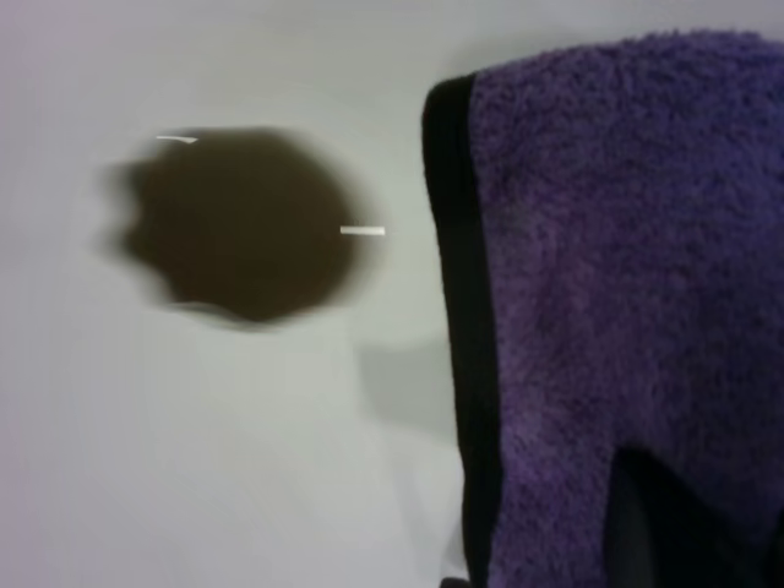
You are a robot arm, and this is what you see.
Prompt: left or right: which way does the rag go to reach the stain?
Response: Left

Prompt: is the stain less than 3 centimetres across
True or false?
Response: False

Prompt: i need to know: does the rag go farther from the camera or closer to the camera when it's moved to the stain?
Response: Farther

